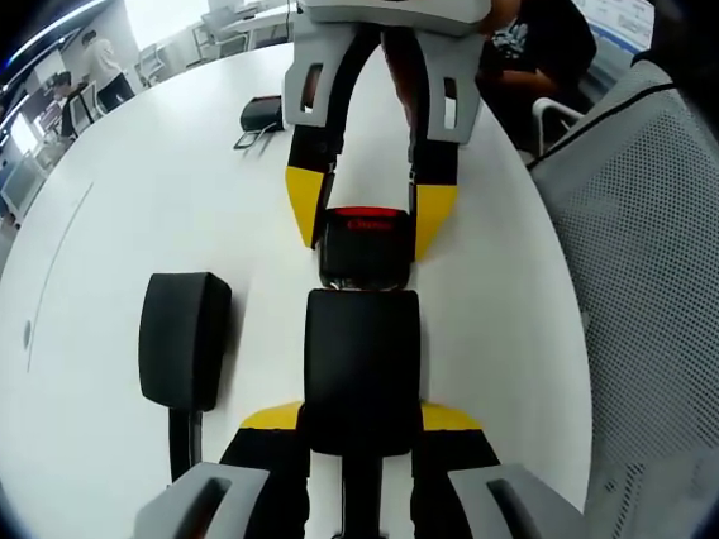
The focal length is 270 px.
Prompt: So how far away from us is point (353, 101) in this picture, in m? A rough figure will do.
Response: approximately 0.24 metres

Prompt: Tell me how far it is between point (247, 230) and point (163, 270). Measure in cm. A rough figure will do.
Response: approximately 7 centimetres

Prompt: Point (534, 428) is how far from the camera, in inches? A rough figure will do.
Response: approximately 4 inches

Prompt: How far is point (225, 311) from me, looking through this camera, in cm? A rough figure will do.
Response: approximately 13 centimetres

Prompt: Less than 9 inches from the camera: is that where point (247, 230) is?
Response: yes

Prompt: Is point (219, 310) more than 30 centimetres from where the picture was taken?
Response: no

